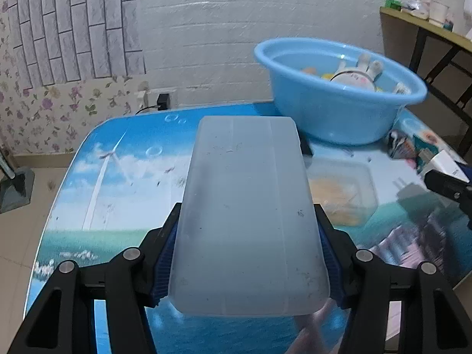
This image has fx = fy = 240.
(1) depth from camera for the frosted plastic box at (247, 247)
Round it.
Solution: ~0.09 m
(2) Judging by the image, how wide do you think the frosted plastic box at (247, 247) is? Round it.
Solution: ~0.06 m
